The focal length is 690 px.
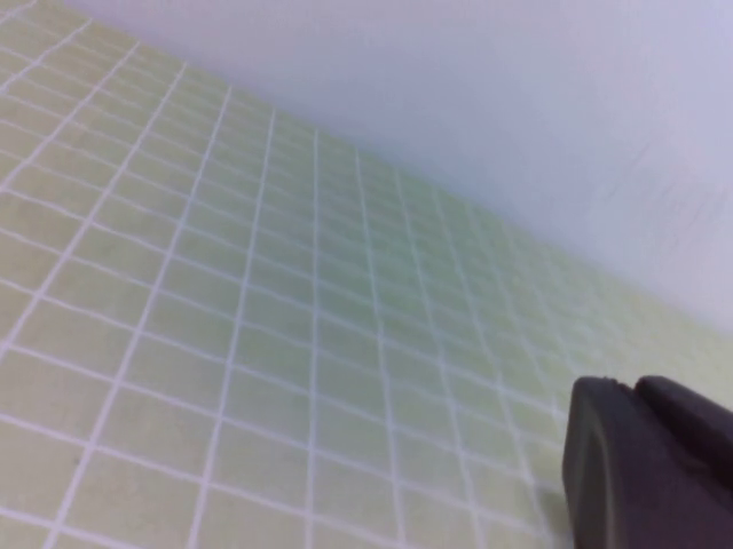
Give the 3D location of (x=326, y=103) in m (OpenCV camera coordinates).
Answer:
(-0.036, -0.192, 0.716)

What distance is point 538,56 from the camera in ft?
2.280

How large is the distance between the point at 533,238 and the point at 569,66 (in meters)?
0.189

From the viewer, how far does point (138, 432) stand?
28.9cm

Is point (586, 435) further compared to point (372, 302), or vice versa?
point (372, 302)

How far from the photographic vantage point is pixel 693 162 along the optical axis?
0.764 m

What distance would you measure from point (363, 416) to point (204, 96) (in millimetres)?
398

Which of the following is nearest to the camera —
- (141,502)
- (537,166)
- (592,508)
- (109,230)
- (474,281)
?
(592,508)

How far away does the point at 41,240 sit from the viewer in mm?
361

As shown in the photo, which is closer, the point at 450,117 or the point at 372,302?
the point at 372,302

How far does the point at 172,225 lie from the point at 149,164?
77 mm

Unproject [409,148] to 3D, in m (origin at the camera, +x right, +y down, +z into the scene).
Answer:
(0.050, -0.152, 0.741)

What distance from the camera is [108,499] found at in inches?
10.14

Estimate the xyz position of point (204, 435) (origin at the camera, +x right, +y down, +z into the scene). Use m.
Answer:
(-0.069, 0.064, 0.307)

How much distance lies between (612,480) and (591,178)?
73.4 centimetres

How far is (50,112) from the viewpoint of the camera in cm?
47.9

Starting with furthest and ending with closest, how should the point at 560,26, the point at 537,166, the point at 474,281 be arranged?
the point at 537,166, the point at 560,26, the point at 474,281

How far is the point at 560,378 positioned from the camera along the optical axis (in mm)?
535

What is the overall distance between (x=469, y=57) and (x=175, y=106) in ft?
0.958

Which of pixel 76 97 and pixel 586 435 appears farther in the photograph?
pixel 76 97

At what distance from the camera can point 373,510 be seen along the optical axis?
322mm

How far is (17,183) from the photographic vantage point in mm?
392

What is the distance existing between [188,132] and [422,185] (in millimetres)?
276
